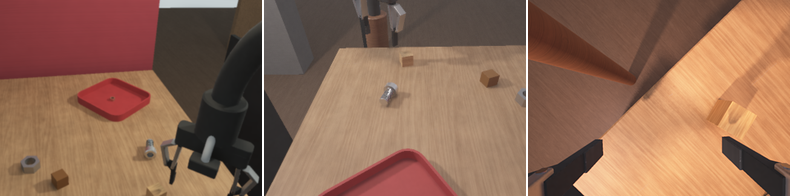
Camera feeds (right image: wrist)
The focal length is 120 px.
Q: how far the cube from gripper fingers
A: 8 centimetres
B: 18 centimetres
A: A
